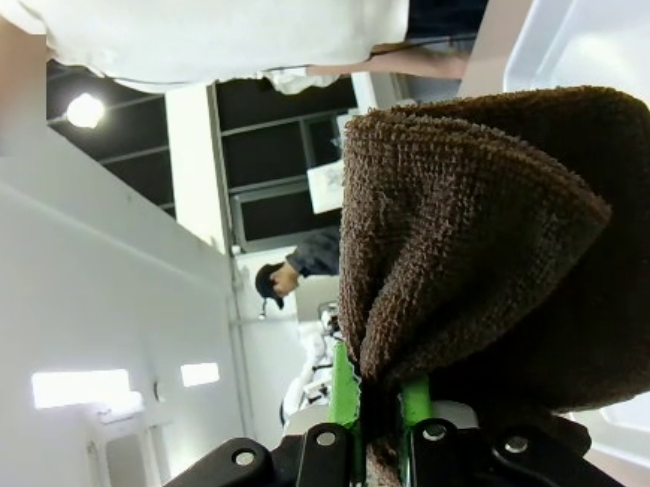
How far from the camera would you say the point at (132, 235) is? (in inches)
about 146 in
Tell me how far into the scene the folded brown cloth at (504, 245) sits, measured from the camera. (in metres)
about 0.10 m
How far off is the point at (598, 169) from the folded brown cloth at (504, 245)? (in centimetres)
about 3 cm
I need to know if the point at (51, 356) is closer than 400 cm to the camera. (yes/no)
yes
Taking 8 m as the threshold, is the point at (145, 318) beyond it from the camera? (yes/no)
no
